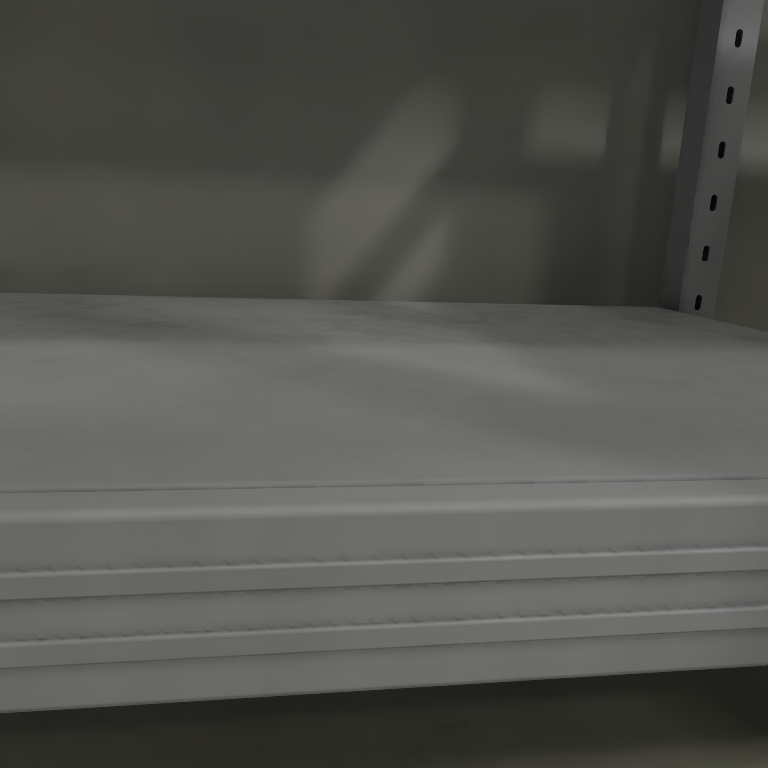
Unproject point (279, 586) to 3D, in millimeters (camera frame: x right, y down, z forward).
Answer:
(-28, 55, 172)

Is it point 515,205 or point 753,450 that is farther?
point 515,205

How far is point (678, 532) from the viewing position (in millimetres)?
187

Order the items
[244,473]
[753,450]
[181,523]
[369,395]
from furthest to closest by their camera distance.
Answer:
1. [369,395]
2. [753,450]
3. [244,473]
4. [181,523]

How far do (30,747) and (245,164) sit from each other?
52.9 centimetres

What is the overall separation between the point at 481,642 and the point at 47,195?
2.111 feet

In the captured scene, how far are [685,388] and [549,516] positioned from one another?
0.178 meters

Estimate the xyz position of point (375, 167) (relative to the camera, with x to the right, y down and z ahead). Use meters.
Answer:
(-0.009, -0.230, 0.677)

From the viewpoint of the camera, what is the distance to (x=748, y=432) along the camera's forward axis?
250 millimetres

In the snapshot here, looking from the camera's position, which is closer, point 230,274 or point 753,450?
point 753,450

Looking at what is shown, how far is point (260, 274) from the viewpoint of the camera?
68.8 centimetres

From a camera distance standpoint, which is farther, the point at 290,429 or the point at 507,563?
the point at 290,429

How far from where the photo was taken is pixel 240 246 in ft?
2.226

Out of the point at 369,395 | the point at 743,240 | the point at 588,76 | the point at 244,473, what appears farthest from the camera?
the point at 743,240

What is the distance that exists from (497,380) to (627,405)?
65 millimetres

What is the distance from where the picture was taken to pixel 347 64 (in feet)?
2.132

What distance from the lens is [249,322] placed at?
48.0cm

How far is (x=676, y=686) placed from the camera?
16.91 inches

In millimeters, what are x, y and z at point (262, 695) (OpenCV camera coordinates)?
(-35, 89, 182)

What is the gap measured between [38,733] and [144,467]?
28.4 cm

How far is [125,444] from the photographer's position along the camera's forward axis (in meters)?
0.210

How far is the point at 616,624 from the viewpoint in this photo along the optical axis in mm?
189

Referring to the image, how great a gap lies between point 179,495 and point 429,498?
69mm
